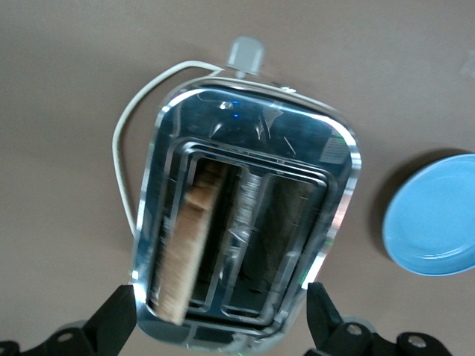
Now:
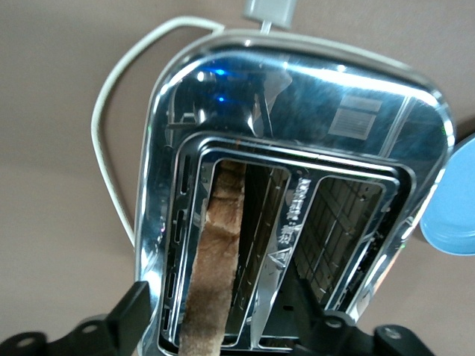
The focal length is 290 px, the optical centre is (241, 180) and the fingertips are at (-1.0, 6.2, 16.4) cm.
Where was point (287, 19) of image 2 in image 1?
[256, 70]
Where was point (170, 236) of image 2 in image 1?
[161, 207]
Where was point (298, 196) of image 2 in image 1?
[252, 187]
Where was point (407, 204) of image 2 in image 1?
[328, 199]
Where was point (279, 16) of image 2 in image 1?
[249, 68]
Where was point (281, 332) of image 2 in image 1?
[245, 305]
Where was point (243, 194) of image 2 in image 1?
[216, 187]
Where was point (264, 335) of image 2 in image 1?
[230, 306]
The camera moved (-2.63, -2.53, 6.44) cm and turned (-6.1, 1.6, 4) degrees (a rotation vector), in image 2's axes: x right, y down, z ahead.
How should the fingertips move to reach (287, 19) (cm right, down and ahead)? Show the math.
In image 1: (256, 70)
Lens distortion: small
Without the rotation = (256, 70) rotated by (6.1, -1.6, -4) degrees = (239, 33)
Shift in x = 239 - 287 = -48 px
Pixels from centre = 239 - 241 = -2 px
Depth = (focal length * move right - pixels from centre * move ahead) / shift = (290 * (-2.63) - (-2) * 6.44) / (-48) = (-762.7 - (-12.88)) / (-48) = -749.82 / (-48) = 15.6 cm
Right of the camera = (x - centre x) * depth / focal length = (287 - 241) * 15.6 / 290 = 2.5 cm
Down from the camera = (y - centre y) * depth / focal length = (19 - 180) * 15.6 / 290 = -8.7 cm
Offset = (right, down, depth) - fingertips = (2.5, -8.7, 15.6) - (-1.0, 6.2, 16.4) = (3.5, -14.9, -0.8) cm
Is that point where the fingertips would close? no
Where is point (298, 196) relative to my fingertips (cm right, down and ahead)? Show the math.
In image 1: (252, 187)
Lens distortion: small
Without the rotation = (252, 187) rotated by (6.1, -1.6, -4) degrees = (243, 156)
Shift in x = 243 - 298 = -55 px
Pixels from centre = 243 - 241 = 2 px
Depth = (focal length * move right - pixels from centre * move ahead) / shift = (290 * (-2.63) - 2 * 6.44) / (-55) = (-762.7 - 12.88) / (-55) = -775.58 / (-55) = 14.1 cm
Right of the camera = (x - centre x) * depth / focal length = (298 - 241) * 14.1 / 290 = 2.8 cm
Down from the camera = (y - centre y) * depth / focal length = (196 - 180) * 14.1 / 290 = 0.8 cm
Offset = (right, down, depth) - fingertips = (2.8, 0.8, 14.1) - (-1.0, 6.2, 16.4) = (3.8, -5.4, -2.3) cm
Is that point where the fingertips would close? no
